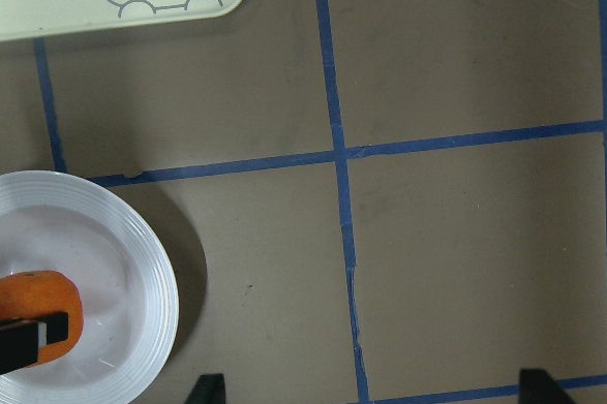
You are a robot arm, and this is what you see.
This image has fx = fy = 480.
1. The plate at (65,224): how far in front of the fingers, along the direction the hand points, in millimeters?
That'd be 257mm.
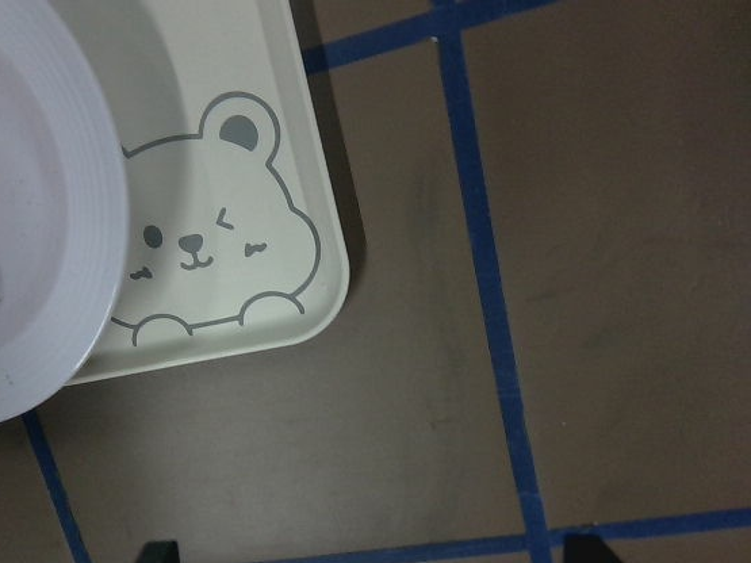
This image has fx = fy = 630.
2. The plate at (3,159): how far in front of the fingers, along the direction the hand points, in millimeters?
That'd be 142mm.
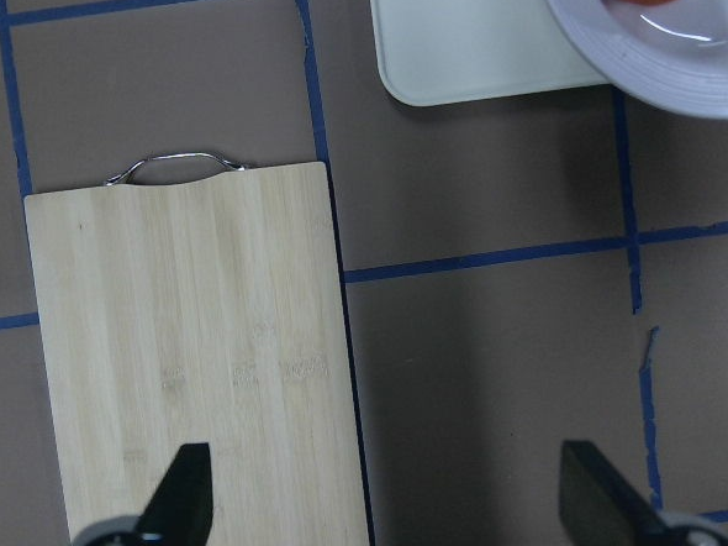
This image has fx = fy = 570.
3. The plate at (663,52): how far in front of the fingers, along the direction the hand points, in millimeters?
That'd be 239mm.
